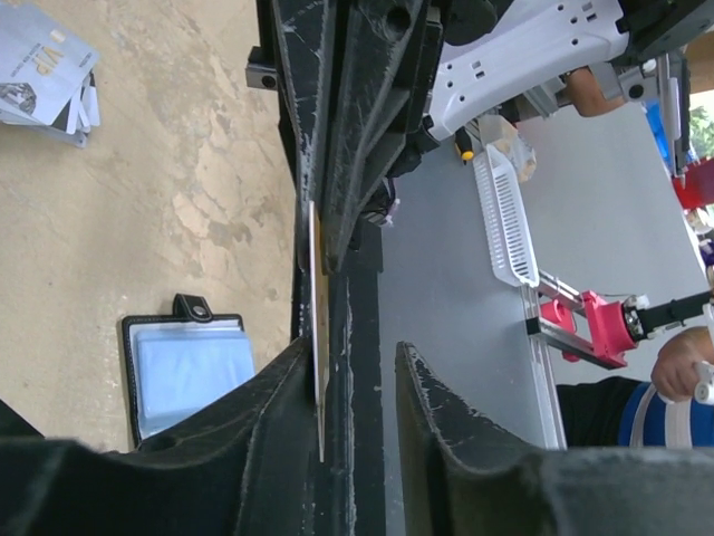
Q: If I wanted my jaws lined up with the card at (30, 66), how far would I slide sideways? In cm, please. Use signs: + is right.
A: -23.3
Q: Please report the distance between the lens and the card at (30, 66). In cm, please.
A: 32.7
